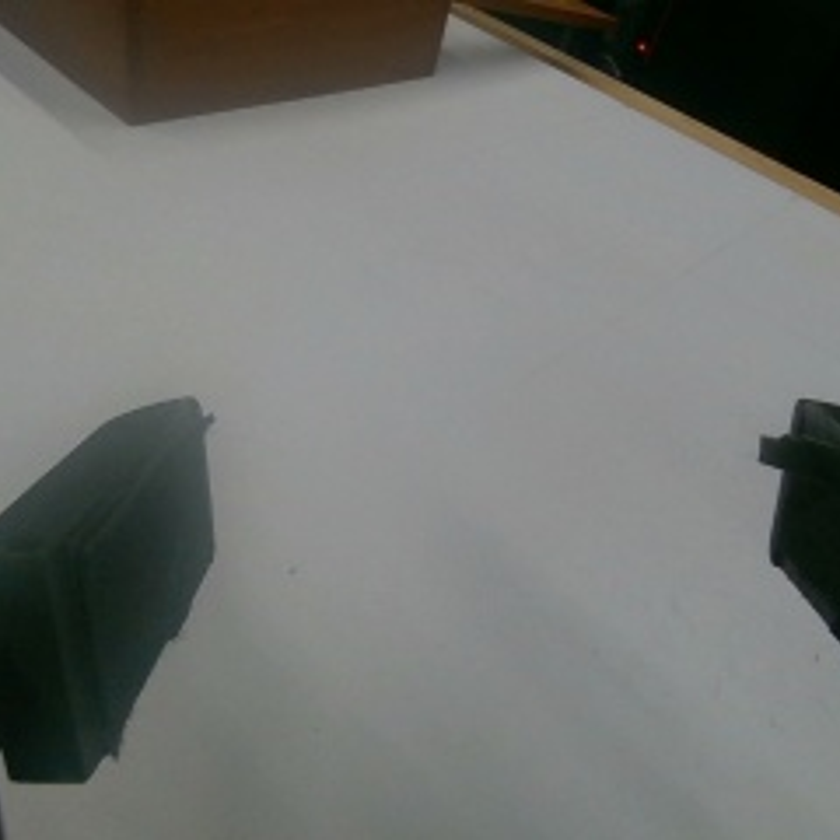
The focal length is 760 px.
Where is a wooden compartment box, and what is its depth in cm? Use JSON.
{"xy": [169, 61], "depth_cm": 30.6}
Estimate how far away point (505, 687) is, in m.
0.172
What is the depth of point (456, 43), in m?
0.479
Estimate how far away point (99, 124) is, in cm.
30.7
